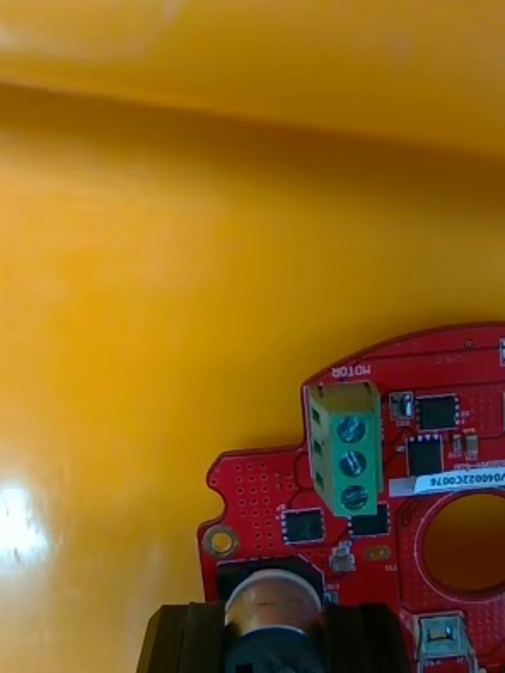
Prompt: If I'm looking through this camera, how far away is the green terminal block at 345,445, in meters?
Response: Around 0.100 m.

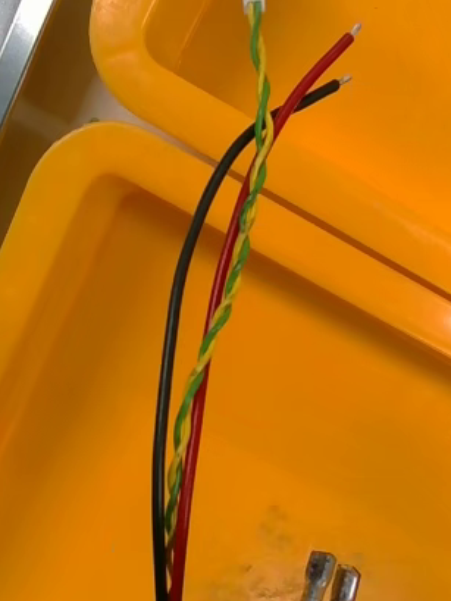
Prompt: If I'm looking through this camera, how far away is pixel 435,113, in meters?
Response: Around 0.238 m.

